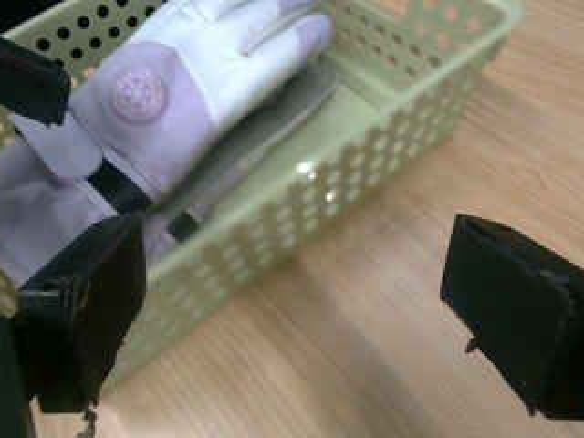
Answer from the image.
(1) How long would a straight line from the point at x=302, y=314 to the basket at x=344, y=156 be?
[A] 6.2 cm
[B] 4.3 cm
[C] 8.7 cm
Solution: C
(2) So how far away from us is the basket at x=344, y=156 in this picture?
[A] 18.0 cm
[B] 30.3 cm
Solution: A
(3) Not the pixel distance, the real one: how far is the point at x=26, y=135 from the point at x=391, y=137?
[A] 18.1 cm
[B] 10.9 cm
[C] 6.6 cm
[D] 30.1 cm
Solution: A
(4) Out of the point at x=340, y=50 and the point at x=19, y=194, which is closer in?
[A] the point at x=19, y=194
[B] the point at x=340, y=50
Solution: A
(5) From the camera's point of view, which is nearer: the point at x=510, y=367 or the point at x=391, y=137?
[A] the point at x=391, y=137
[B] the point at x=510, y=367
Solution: B
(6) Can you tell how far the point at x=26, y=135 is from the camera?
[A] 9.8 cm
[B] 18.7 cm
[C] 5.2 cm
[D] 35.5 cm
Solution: B
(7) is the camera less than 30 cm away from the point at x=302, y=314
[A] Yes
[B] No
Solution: A
